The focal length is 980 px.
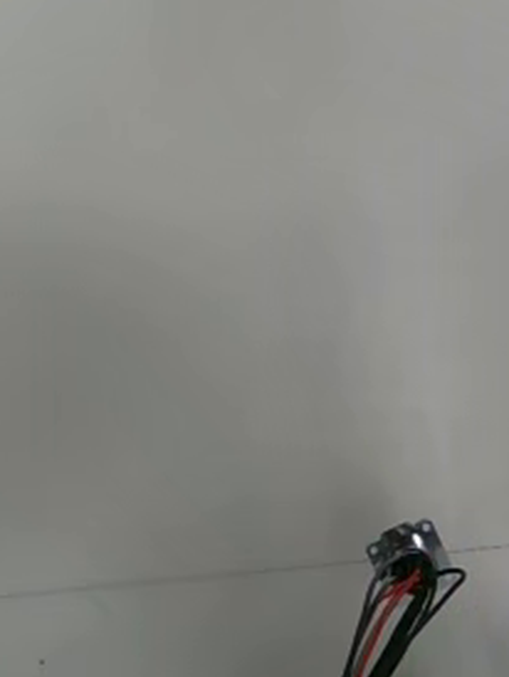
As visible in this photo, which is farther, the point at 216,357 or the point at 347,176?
the point at 347,176

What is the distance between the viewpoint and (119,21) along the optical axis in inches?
32.50

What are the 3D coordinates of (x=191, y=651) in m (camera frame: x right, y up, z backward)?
(-0.031, -0.157, -0.499)

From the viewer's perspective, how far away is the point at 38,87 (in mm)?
786

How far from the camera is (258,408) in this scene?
0.58 metres

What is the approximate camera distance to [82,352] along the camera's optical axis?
623mm

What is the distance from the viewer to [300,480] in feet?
1.79

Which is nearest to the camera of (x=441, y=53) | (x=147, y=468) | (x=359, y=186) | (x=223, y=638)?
(x=223, y=638)

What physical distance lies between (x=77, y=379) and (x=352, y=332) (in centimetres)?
17.1

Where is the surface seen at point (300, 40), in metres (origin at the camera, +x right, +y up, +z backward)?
(0.037, 0.240, -0.773)

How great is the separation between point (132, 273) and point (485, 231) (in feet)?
0.77

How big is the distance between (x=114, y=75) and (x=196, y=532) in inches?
16.08

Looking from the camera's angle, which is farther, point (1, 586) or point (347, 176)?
point (347, 176)

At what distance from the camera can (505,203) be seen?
64.0 cm

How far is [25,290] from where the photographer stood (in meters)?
0.66

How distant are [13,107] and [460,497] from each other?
476 millimetres

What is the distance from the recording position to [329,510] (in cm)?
53.1

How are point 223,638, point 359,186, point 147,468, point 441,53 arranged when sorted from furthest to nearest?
1. point 441,53
2. point 359,186
3. point 147,468
4. point 223,638

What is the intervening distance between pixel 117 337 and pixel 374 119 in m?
0.25

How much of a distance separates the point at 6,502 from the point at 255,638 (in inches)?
6.61

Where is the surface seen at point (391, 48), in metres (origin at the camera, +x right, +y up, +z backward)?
(0.108, 0.230, -0.752)

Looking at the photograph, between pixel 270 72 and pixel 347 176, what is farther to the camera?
pixel 270 72

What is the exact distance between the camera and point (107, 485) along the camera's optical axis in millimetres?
563
